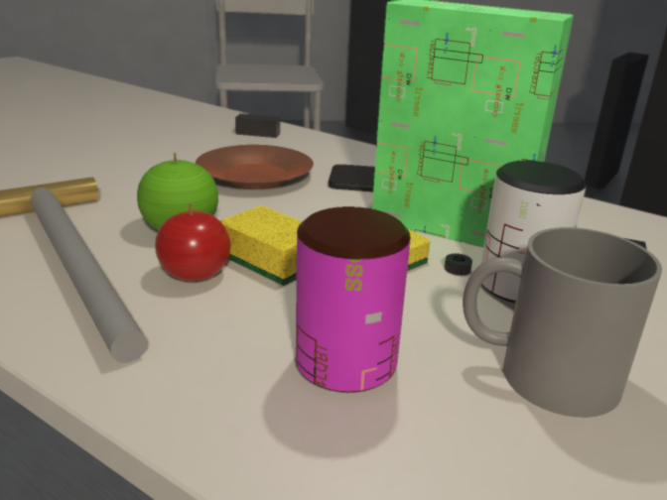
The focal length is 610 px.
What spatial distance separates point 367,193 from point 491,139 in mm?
205

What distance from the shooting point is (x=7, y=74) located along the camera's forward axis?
1.239 meters

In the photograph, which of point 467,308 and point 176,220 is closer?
point 467,308

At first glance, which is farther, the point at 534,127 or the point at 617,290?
the point at 534,127

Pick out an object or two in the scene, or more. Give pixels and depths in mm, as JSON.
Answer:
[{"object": "plate", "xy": [255, 166], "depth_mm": 807}, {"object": "sponge", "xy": [264, 243], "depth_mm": 536}, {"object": "can", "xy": [349, 297], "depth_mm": 376}, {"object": "hammer", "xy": [74, 256], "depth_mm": 523}]

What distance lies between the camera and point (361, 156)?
2.876 ft

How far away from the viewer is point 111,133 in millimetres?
922

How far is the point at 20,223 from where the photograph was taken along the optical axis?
24.93 inches

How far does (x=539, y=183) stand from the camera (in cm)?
48.3

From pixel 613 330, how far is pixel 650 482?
9.0 cm

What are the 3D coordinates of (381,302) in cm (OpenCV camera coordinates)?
(3.1, 3.3, 38.3)

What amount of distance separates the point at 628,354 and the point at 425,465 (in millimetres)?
151

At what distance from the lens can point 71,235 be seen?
1.826ft

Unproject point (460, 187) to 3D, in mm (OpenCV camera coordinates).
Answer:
(128, -63, 610)

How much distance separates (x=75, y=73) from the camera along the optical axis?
1278 mm

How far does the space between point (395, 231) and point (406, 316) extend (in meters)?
0.133

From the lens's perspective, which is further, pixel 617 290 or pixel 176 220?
pixel 176 220

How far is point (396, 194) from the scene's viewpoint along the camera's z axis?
25.45 inches
